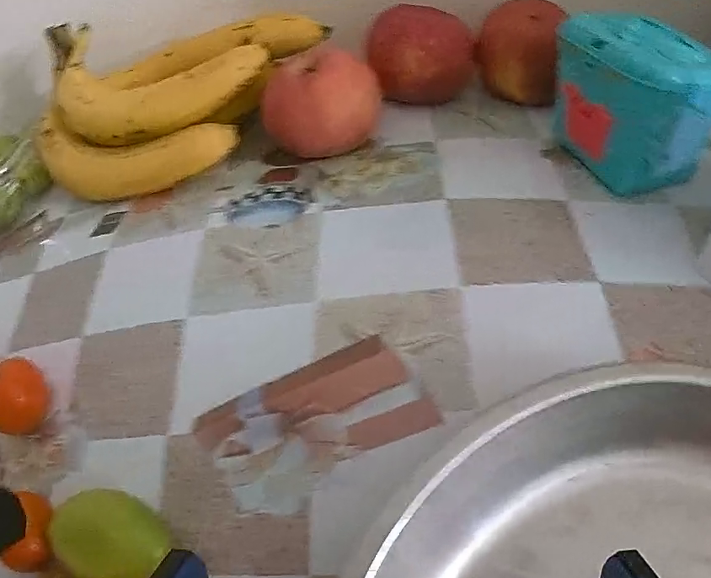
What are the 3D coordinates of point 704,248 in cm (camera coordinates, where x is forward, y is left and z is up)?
(21.9, -17.3, 3.1)

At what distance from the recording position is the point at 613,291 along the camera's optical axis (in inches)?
8.78

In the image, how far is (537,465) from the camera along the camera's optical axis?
0.165 meters

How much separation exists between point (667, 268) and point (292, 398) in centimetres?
19.4

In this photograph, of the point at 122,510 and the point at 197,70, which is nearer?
the point at 122,510

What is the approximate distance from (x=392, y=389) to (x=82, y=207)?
0.918 ft

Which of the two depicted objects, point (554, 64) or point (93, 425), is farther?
point (554, 64)

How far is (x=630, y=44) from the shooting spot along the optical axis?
0.216 m

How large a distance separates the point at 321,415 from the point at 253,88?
22.6 cm

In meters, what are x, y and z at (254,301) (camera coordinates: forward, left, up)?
(0.250, 0.049, -0.005)

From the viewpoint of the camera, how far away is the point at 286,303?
24.6 cm

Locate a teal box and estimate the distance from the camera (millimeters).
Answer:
(639,100), 218 millimeters

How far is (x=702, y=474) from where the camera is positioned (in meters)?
0.158

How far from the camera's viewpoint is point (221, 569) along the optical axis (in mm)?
171

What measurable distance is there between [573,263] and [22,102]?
0.500 meters

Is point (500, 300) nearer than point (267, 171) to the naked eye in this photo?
Yes

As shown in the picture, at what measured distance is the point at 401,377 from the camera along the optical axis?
0.691 feet

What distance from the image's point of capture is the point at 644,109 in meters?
0.220
